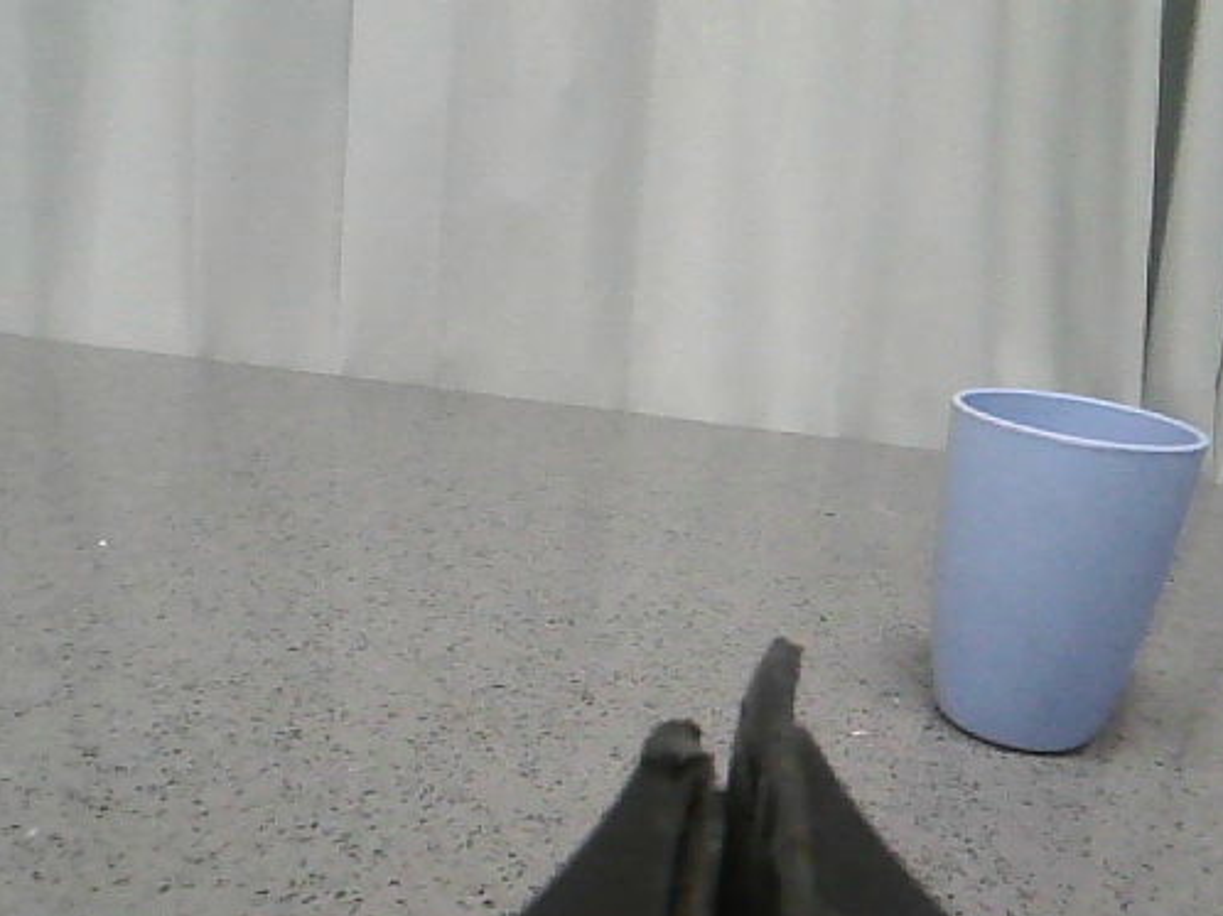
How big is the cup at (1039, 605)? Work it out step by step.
Real span ≈ 12.1 cm
Opposite edges: (1009, 744), (1086, 399)
Span in pixels = sqrt((1086 - 1009)^2 + (744 - 399)^2) = 353 px
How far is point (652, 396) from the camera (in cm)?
79.4
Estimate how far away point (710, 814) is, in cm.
11.1
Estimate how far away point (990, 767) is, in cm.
37.6
